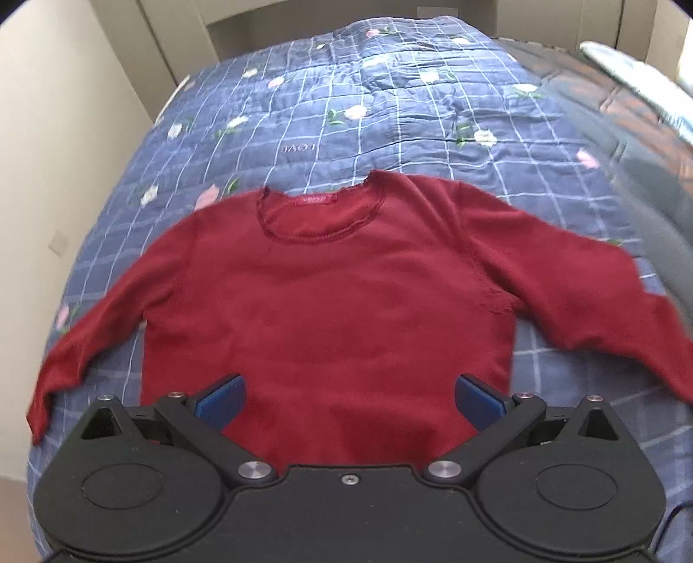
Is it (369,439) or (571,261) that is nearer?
(369,439)

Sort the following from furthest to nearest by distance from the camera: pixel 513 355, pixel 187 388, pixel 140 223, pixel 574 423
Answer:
pixel 140 223
pixel 187 388
pixel 513 355
pixel 574 423

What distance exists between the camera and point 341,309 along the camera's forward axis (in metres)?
0.320

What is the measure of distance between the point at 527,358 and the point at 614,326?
0.093 meters

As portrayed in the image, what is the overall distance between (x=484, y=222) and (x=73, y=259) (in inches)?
57.97

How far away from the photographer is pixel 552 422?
8.3 centimetres

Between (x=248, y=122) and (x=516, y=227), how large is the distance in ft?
1.724

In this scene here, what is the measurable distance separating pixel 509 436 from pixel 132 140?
75.68 inches

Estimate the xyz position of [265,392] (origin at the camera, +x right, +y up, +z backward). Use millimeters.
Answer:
(-79, -85, -284)

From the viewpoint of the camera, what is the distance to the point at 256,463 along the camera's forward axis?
62 millimetres

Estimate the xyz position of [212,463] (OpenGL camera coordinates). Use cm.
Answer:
(-3.1, -3.7, -6.2)

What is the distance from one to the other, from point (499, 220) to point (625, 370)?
0.715 ft

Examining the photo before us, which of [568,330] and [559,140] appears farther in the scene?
[559,140]

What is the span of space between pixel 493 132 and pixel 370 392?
42.4cm

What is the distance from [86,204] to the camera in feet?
3.422

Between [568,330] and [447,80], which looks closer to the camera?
[568,330]

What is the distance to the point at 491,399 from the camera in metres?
0.106

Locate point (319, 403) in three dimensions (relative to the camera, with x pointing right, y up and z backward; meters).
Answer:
(-0.027, -0.091, -0.275)

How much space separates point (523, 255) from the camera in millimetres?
307

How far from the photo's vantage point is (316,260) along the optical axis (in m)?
0.355

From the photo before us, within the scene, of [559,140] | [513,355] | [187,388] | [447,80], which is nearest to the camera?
[513,355]

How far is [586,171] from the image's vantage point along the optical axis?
35.5 cm

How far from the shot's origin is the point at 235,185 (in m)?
0.452
